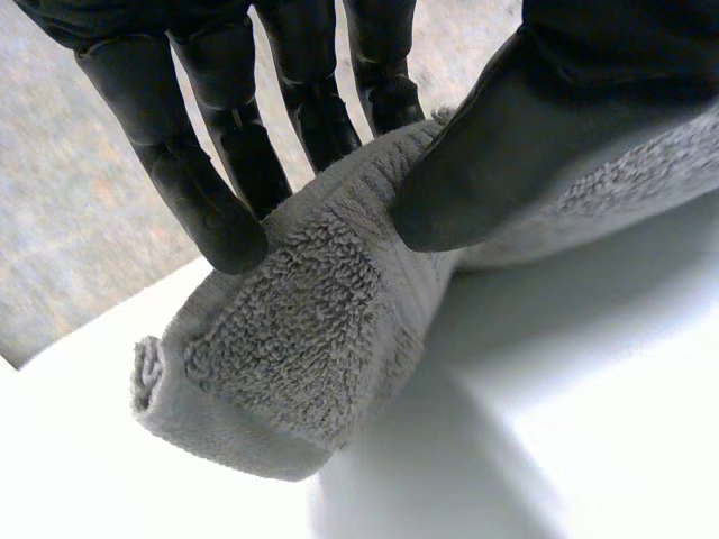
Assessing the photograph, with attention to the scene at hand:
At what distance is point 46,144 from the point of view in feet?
1.927

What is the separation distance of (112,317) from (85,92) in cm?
31.3

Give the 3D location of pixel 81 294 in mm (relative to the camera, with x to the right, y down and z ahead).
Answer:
(-419, 32, 656)

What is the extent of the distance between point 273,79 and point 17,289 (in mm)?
480

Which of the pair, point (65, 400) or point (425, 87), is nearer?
point (65, 400)

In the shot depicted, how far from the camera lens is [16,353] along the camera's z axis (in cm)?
64.4

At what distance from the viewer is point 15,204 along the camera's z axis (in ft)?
1.951

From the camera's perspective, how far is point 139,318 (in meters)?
0.602

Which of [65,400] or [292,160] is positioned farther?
[292,160]

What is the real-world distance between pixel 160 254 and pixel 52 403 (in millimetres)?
261

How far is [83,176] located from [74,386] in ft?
0.965

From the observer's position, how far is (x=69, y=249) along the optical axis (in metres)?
0.633

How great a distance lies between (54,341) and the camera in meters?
0.660

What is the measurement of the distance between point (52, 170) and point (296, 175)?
339mm

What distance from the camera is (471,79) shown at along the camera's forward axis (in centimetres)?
77.0

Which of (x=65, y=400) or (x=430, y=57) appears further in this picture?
(x=430, y=57)

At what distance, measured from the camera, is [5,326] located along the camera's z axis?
24.92 inches

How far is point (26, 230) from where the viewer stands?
0.608 meters

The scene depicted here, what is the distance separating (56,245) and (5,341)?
163 mm

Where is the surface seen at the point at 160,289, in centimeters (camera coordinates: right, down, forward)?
(-30.1, 2.4, 66.1)

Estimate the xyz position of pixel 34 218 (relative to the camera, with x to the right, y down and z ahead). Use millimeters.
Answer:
(-454, -76, 607)
